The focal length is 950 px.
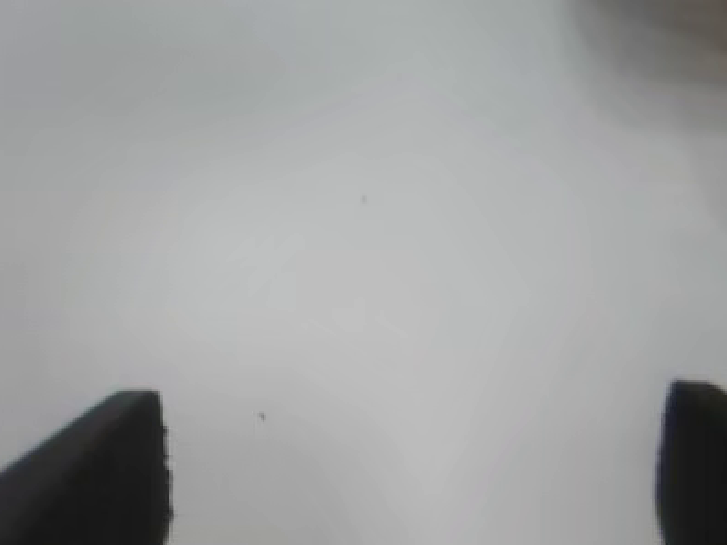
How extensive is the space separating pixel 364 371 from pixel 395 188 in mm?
79

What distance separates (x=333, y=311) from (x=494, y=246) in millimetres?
70

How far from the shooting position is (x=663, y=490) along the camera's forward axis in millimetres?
122

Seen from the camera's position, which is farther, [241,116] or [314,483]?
[241,116]

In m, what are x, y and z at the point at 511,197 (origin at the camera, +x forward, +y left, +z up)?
(0.386, -0.061, 0.031)

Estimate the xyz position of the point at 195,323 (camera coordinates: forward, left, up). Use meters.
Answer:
(0.368, 0.064, -0.020)

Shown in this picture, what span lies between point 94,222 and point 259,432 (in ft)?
0.361

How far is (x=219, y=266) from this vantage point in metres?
0.377

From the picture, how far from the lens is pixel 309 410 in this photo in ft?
1.160

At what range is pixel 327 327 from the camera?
0.366 m

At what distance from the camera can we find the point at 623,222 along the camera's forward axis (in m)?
0.380

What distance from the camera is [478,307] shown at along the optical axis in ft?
1.206

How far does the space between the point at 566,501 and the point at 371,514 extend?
0.070 meters

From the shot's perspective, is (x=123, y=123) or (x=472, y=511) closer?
(x=472, y=511)

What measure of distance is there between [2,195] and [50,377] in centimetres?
8.1

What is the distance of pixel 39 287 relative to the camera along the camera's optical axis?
377 mm

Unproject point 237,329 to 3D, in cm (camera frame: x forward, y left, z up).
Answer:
(36.7, 4.8, -2.2)

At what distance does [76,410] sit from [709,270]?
0.249m

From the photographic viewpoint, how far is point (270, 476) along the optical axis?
1.131 feet

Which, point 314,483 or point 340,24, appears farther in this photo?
point 340,24

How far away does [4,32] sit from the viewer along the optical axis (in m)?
0.423
